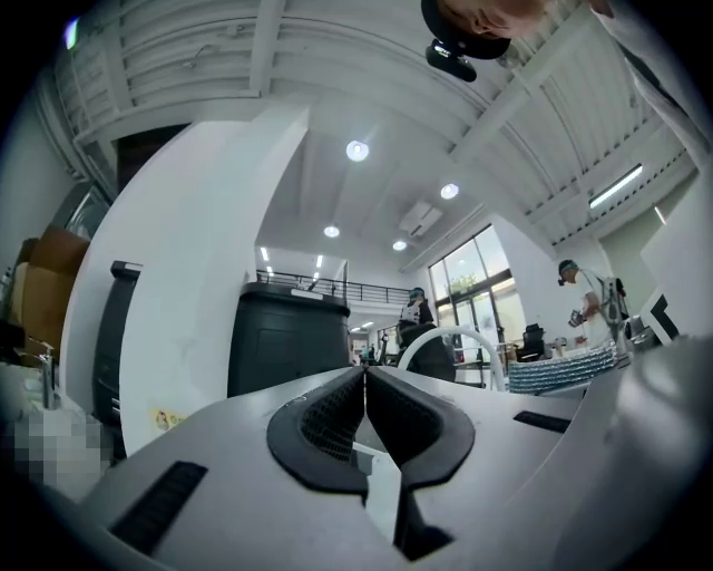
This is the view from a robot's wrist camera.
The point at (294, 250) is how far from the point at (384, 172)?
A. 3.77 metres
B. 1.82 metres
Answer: A.
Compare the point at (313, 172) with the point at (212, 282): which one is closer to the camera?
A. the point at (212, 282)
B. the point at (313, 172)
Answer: A.
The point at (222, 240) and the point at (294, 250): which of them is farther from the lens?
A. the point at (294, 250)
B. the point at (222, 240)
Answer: A.
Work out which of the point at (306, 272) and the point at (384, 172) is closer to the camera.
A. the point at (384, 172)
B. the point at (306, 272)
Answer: A.
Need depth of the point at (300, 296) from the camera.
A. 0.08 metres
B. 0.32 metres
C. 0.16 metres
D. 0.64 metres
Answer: D.
